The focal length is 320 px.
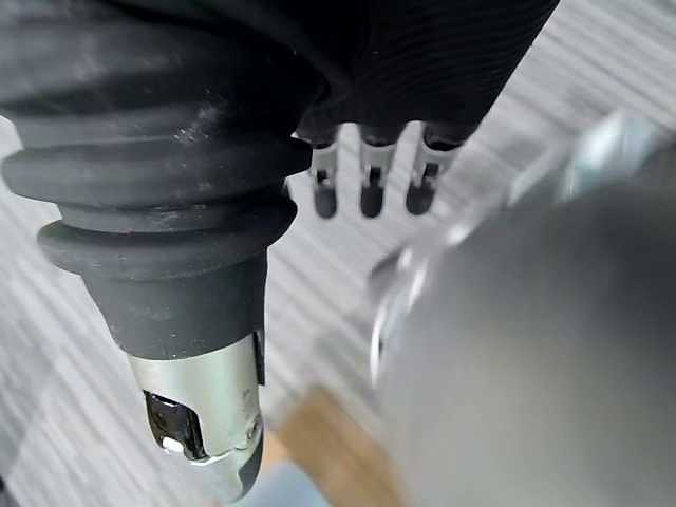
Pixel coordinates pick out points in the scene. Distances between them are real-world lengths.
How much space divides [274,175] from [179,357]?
0.140ft

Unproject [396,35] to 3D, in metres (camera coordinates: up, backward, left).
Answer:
(0.044, -0.061, -0.012)

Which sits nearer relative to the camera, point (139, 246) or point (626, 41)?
point (139, 246)

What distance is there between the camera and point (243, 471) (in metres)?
0.084

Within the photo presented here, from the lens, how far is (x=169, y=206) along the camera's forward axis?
52 millimetres

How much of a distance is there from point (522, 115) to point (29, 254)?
1.383m

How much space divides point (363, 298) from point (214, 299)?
1.906 feet

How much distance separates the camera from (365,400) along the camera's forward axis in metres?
0.657

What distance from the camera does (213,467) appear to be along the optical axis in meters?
0.076

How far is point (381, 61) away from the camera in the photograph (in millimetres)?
66

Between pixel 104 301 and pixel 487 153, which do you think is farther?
pixel 487 153

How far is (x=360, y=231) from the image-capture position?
62.4 centimetres

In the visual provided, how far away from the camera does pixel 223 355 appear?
7.3 cm

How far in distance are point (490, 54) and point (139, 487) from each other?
128.9 cm

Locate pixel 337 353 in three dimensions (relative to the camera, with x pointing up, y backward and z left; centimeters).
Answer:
(-18.3, -66.8, -1.1)

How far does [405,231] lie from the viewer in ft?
1.959

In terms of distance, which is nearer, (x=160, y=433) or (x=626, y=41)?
(x=160, y=433)

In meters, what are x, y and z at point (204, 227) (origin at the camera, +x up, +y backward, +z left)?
(0.007, -0.055, 0.022)

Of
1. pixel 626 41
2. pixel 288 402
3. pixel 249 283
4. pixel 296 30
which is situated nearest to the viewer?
pixel 296 30

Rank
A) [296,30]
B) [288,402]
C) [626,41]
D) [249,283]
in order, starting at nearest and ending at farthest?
[296,30]
[249,283]
[626,41]
[288,402]

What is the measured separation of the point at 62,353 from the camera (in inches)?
39.42

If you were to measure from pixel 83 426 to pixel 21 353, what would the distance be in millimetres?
360

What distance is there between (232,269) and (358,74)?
0.048m
